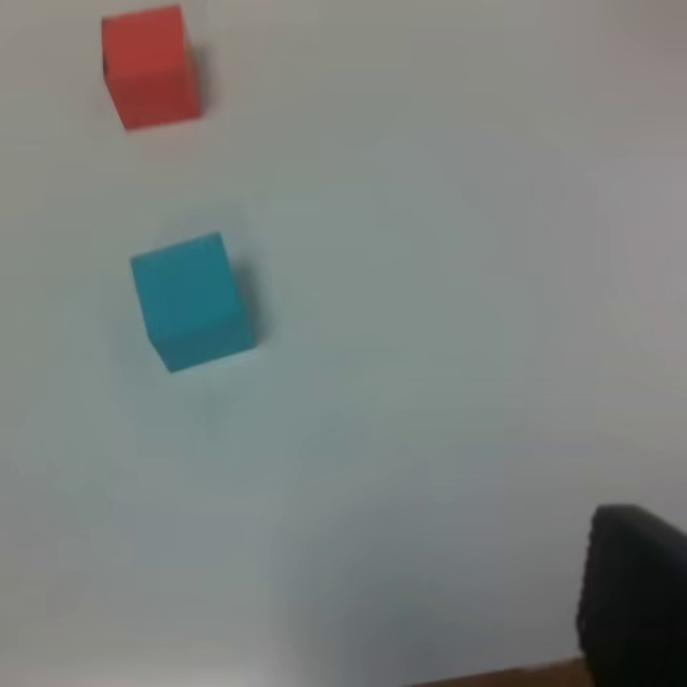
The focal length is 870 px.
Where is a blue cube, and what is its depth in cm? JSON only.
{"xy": [189, 299], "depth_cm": 34.4}
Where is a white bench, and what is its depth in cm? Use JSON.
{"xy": [458, 216], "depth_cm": 38.8}
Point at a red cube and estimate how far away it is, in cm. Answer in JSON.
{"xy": [150, 63], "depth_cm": 40.4}
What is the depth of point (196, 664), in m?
0.325
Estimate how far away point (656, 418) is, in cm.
33.8
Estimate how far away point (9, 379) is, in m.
0.386
